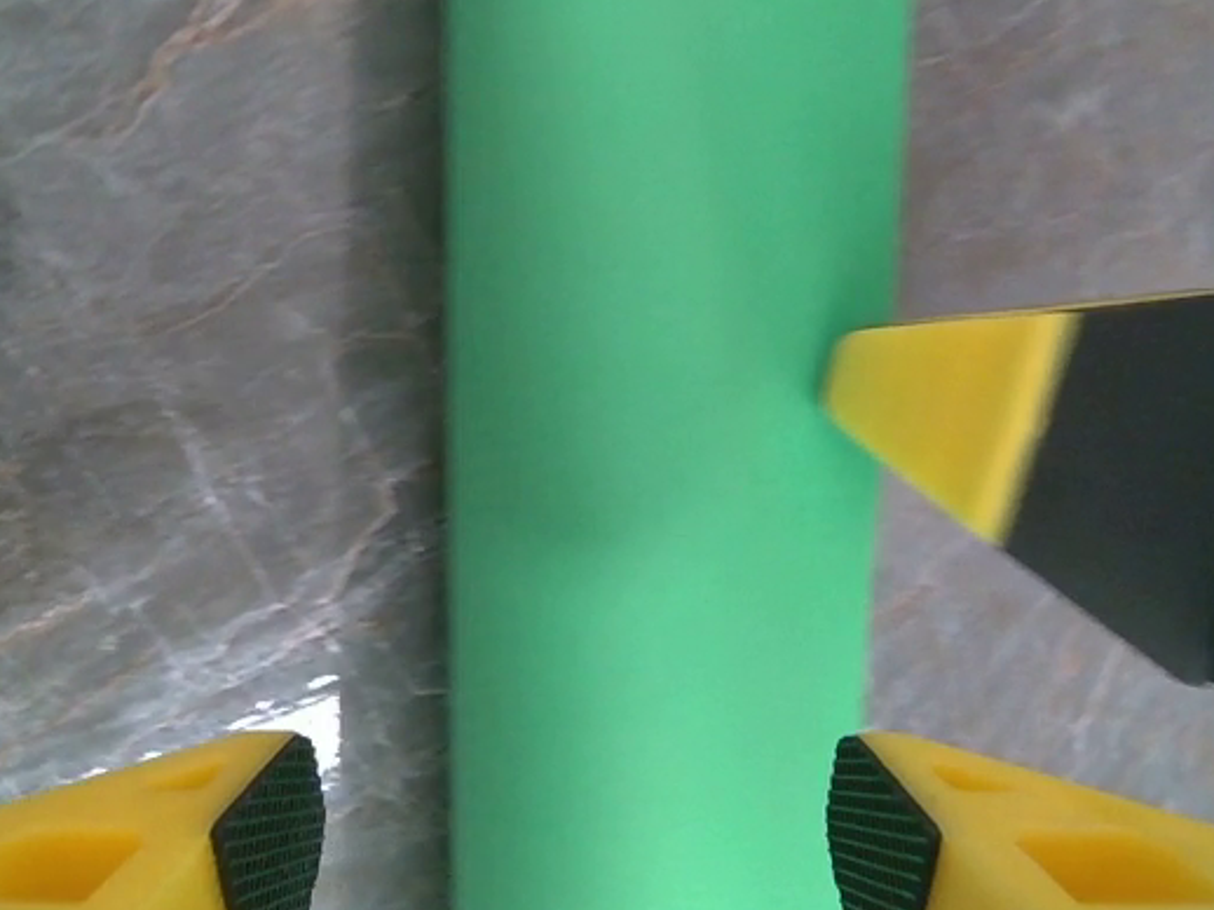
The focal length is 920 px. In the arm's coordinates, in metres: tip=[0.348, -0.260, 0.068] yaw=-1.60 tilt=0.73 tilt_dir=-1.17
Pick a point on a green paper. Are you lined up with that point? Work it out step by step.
Green paper: pixel (676, 111)
Spot straight below the gripper: (347, 623)
Error right in the image ≈ 0.050 m
Error up in the image ≈ 0.073 m
Image right, in the arm's axes = (cos(yaw), sin(yaw)) = (cos(-1.60), sin(-1.60)) = (-0.029, -1.000)
Image up, in the arm's axes = (-sin(yaw), cos(yaw)) = (1.000, -0.029)
Move = error right × image right + error up × image up = 0.050 × (-0.029, -1.000) + 0.073 × (1.000, -0.029) = (0.072, -0.052) m
Target = tip + move = (0.348, -0.260) + (0.072, -0.052) = (0.420, -0.312) m
Distance to move = √(0.072² + (-0.052)²) = 0.089 m
Lined up (within 0.02 m)? 0.089 ≥ 0.02, so no
